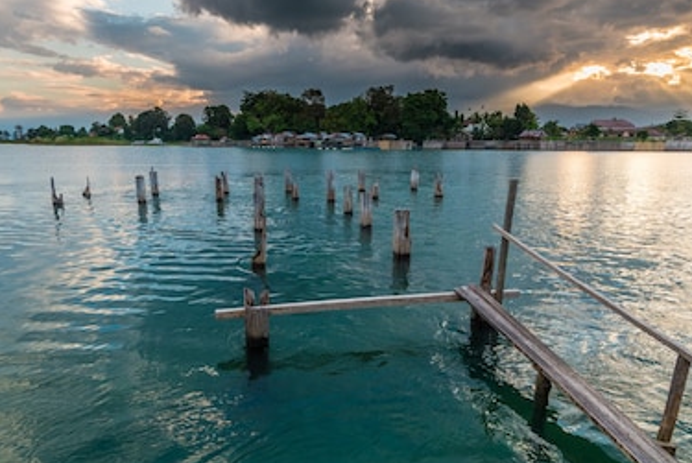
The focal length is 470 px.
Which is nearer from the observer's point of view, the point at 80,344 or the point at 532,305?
the point at 80,344

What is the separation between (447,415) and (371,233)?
16671 mm

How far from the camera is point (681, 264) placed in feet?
61.2

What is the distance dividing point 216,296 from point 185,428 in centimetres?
694

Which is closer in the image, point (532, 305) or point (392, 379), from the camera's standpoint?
point (392, 379)

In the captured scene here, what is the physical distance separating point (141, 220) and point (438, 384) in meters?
23.6

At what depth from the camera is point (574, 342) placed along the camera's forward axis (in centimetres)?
1140

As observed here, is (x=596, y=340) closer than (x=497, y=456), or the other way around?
(x=497, y=456)

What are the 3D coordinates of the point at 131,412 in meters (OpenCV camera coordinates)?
(-3.82, 3.24, 8.26)

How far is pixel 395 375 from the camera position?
9875mm

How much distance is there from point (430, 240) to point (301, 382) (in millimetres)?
14884

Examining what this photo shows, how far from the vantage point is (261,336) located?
400 inches

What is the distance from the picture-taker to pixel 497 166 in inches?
3071

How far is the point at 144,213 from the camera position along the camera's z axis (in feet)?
99.9

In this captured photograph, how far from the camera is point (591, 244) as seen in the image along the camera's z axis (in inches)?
882

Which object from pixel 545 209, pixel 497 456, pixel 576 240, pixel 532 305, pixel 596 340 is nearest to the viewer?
pixel 497 456

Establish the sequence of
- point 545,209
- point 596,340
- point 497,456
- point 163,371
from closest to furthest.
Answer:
point 497,456 < point 163,371 < point 596,340 < point 545,209

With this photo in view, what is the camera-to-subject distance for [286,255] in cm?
2003

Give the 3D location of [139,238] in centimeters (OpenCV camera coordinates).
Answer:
(-1006, 41, 2282)

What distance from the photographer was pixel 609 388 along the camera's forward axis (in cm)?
924

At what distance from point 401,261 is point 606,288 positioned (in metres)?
7.09

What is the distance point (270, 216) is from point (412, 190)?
17.2m

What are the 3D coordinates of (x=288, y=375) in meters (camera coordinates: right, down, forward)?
(-1.19, 3.01, 9.73)
